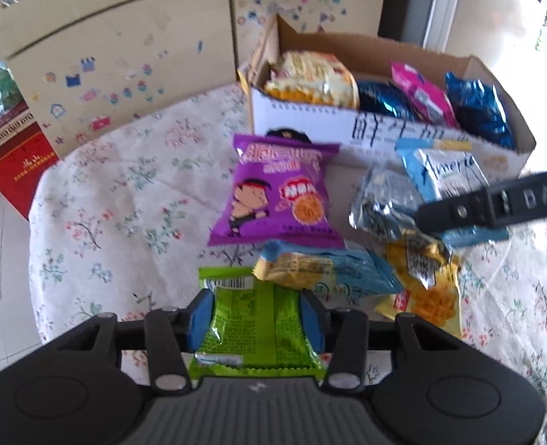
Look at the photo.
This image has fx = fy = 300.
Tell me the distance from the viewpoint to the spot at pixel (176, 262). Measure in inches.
8.4 inches
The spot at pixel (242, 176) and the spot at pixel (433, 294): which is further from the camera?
the spot at pixel (242, 176)
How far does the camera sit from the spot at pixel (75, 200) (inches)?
9.8 inches
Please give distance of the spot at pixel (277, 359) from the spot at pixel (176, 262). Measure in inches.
4.8 inches
